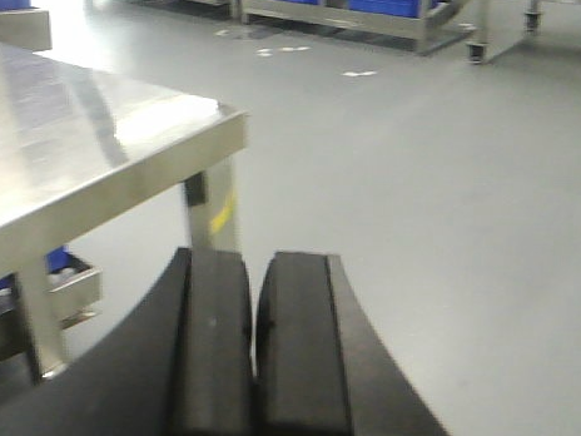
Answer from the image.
<question>What is the true 3D distance from the spot at (x=431, y=85) to the steel table @ (x=41, y=135)? (Unit: centimetres)</question>
<answer>235 cm</answer>
<question>Find the depth of the steel table @ (x=41, y=135). (Unit: centimetres)</question>
<answer>54 cm</answer>
<question>Compute the depth of the spot at (x=431, y=85) in camera coordinates. (Unit: centimetres)</question>
<answer>268 cm</answer>
<question>What depth does the camera see the spot at (x=217, y=362) at? (Unit: centimetres)</question>
<answer>9 cm</answer>
<question>For the log: distance between the spot at (x=579, y=367) and the spot at (x=405, y=278)? (Unit: centimetres)</question>
<answer>41 cm</answer>
<question>What's the additional depth of the spot at (x=312, y=84) compared with the spot at (x=108, y=130)? (Unit: centimetres)</question>
<answer>219 cm</answer>
<question>Where along the depth axis is the spot at (x=179, y=112), counting from the camera? (Unit: centimetres)</question>
<answer>58 cm</answer>
